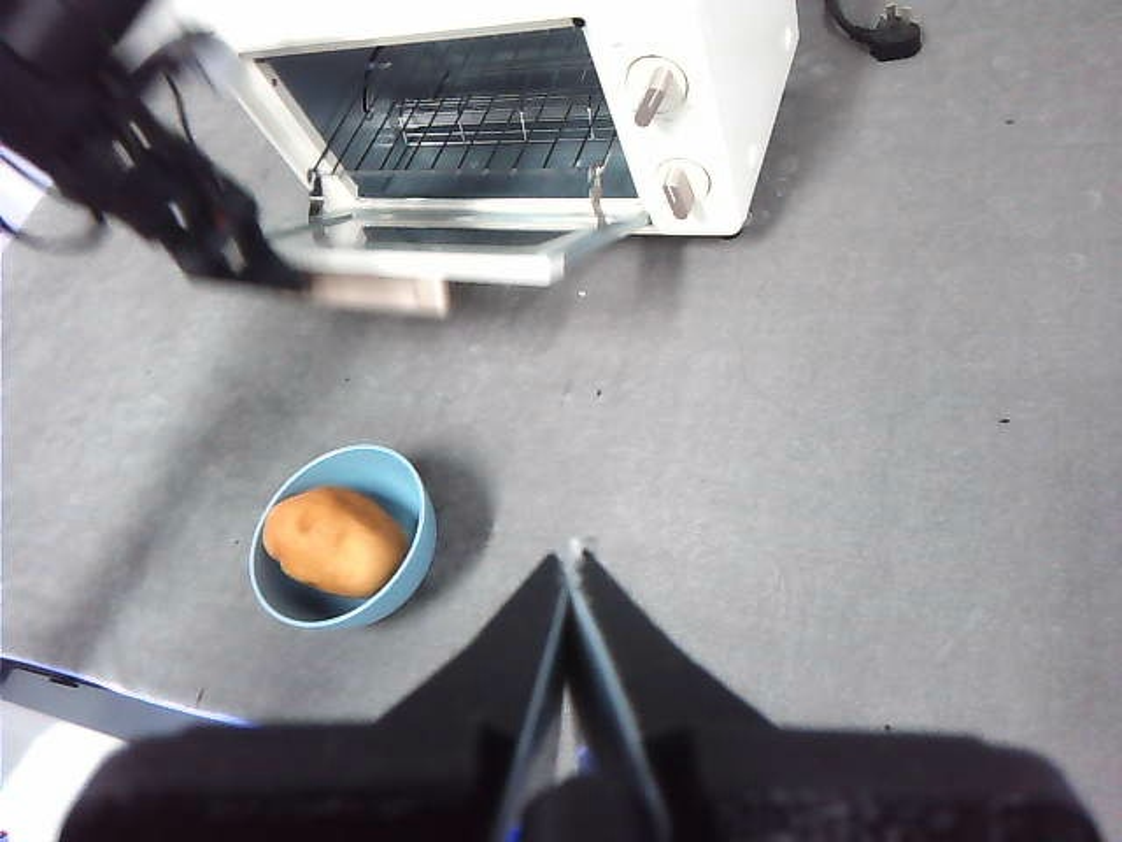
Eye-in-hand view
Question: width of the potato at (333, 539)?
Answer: I'd put it at 0.061 m.

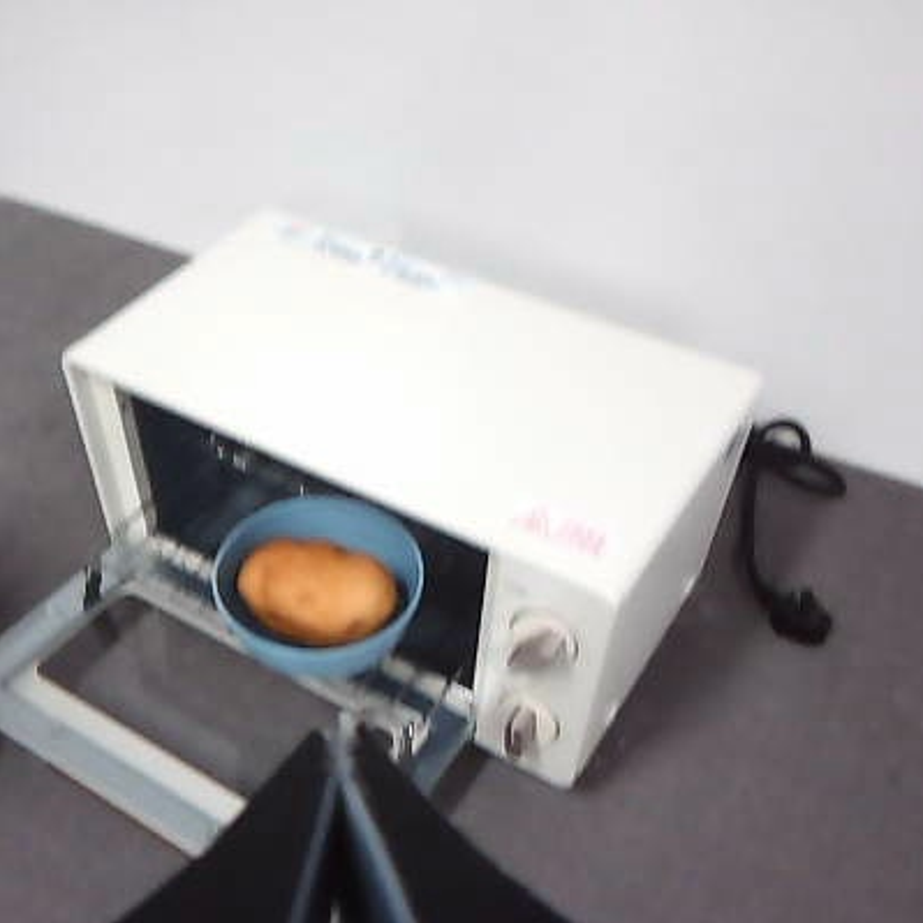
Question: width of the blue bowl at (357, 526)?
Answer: I'd put it at 0.118 m.

